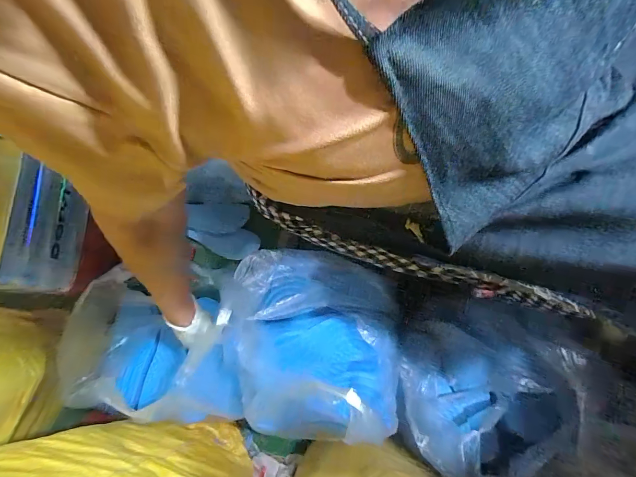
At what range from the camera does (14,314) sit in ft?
1.87

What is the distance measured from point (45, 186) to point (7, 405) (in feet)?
1.25

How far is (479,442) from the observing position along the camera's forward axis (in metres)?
0.51

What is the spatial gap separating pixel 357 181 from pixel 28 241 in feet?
1.79

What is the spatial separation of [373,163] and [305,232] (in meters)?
0.24

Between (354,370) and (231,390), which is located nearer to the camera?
(354,370)

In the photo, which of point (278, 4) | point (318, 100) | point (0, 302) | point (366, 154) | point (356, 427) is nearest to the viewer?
point (278, 4)

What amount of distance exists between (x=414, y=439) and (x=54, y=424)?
737mm

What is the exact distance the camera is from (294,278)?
0.59m

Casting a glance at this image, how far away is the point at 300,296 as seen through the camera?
1.895ft

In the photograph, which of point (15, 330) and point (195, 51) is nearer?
point (195, 51)

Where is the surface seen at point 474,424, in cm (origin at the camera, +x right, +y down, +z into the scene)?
(25.4, 30.4, 53.4)

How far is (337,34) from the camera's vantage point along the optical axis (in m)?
0.14

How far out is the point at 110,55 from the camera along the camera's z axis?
0.14 m

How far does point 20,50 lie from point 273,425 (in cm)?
56.8

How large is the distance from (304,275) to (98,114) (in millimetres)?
464

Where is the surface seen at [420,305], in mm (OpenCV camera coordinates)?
(194, 131, 636)

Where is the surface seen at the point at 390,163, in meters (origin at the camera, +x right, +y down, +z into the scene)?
(0.040, -0.042, 0.188)

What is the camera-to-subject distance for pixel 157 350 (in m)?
0.62

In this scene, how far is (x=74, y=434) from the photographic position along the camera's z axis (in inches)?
19.49

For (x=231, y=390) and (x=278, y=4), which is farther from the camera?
(x=231, y=390)

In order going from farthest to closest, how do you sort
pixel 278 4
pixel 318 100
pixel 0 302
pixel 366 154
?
pixel 0 302
pixel 366 154
pixel 318 100
pixel 278 4

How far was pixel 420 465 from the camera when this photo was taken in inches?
20.43
